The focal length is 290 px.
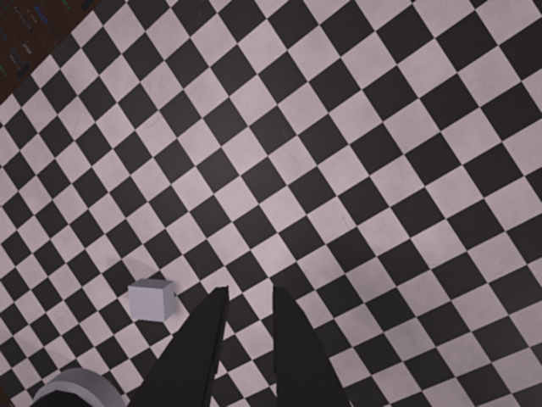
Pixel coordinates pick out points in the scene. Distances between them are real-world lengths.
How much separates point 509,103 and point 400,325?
162 millimetres

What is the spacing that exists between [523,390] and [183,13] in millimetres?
357

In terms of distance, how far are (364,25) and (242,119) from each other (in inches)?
3.96

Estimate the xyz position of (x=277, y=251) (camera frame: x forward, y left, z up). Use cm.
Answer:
(22.0, -0.5, -3.6)

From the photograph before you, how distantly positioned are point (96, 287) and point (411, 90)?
0.296 meters

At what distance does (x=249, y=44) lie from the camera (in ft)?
0.668

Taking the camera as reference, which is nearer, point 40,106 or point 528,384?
point 528,384

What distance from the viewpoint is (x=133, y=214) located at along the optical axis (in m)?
0.240

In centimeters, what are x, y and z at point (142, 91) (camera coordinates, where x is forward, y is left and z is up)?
(22.4, 9.9, 8.7)

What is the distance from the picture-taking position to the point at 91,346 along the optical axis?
267 mm

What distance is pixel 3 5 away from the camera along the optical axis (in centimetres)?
109.6

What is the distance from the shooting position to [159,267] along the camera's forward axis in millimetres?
242

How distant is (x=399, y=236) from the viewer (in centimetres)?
20.1

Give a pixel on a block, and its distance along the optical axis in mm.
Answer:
(152, 299), 228 mm

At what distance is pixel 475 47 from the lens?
0.178 meters

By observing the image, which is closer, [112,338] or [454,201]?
[454,201]

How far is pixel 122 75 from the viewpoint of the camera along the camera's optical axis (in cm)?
22.5

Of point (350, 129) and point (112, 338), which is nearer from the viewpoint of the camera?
point (350, 129)
